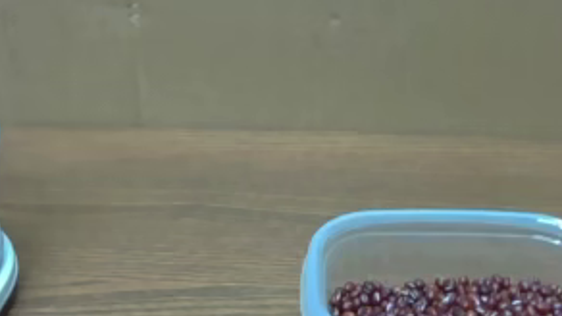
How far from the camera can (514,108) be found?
61.0 cm

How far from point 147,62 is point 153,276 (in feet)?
0.870

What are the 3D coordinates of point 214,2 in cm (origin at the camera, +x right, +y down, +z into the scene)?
(-6.2, -14.5, 58.5)

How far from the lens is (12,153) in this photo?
58.8 cm

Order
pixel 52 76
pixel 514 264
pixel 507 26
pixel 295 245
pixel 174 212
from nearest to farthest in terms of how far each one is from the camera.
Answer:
pixel 514 264 → pixel 295 245 → pixel 174 212 → pixel 507 26 → pixel 52 76

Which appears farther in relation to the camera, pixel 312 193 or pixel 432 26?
pixel 432 26

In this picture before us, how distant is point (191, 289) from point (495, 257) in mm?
189

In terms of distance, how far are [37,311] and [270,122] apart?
31.1 cm

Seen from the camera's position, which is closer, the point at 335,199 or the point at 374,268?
the point at 374,268

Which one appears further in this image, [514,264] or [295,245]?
[295,245]

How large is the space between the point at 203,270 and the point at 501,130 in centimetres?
35.1

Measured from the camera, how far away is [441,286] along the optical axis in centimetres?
34.5

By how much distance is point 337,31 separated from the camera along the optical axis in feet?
1.932

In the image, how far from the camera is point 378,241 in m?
0.346

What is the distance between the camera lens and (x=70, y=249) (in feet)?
1.464

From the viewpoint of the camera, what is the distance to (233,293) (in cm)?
40.3

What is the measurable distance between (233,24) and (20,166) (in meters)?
0.234

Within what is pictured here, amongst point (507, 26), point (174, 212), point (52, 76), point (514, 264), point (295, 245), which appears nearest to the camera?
point (514, 264)

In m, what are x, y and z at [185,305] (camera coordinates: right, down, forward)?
(-0.059, 0.092, 0.392)

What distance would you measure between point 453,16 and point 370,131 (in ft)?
0.450

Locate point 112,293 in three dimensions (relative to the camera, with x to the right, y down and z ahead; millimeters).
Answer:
(-107, 87, 402)

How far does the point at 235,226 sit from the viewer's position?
475 mm

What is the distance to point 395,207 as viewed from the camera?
1.633 feet
